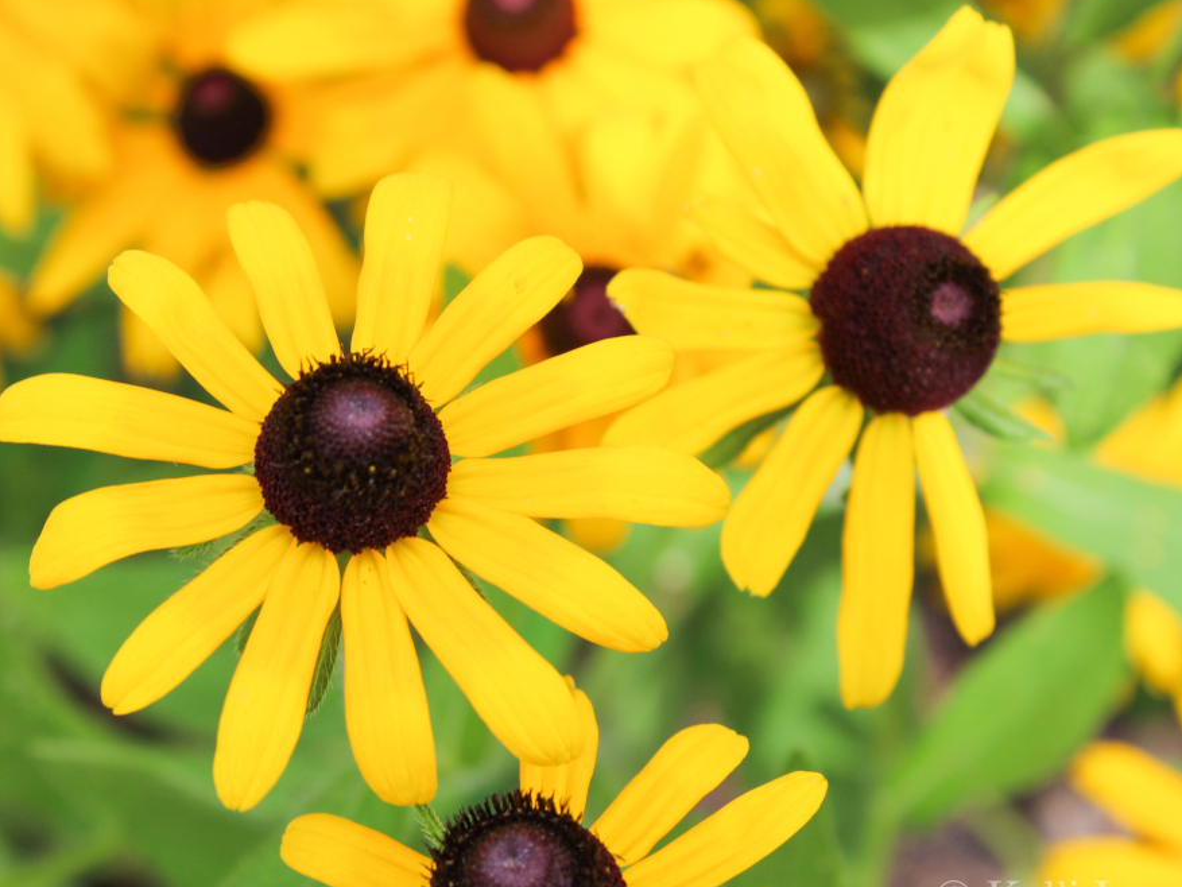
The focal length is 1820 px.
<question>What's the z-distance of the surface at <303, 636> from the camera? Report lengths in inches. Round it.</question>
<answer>5 inches</answer>
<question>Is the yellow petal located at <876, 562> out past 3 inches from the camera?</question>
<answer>yes</answer>
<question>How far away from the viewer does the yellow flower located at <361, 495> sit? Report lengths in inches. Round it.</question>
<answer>5 inches</answer>
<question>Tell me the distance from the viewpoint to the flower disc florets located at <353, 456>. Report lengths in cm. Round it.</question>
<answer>13 centimeters</answer>
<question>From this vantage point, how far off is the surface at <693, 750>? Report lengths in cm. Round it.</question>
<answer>14 centimeters</answer>
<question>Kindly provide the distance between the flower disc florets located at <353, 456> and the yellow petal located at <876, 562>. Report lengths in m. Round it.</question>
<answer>0.05 meters</answer>
